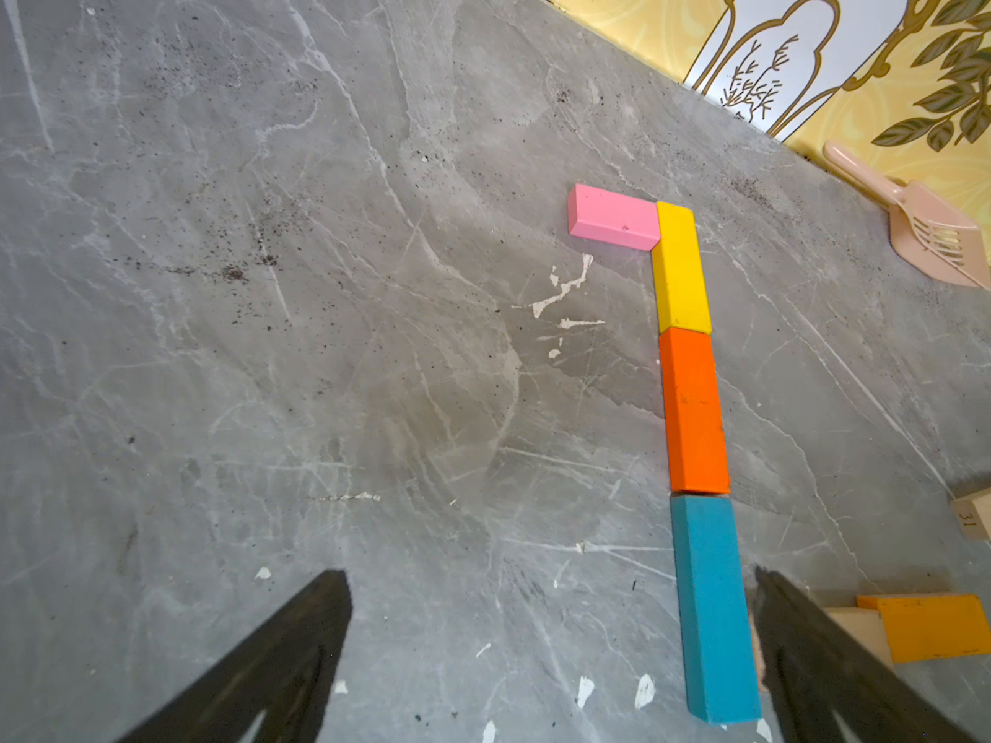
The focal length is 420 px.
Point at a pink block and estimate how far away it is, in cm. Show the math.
Pixel: (615, 217)
Edges: (567, 208), (660, 227)
Apparent size = √((660 − 567)² + (227 − 208)²) = 95 px
Real size ≈ 6.4 cm
Depth = focal length × real size / apparent size = 420 × 6.4 / 95 = 28.3 cm
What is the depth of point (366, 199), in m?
0.23
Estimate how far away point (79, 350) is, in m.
0.17
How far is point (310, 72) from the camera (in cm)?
24.8
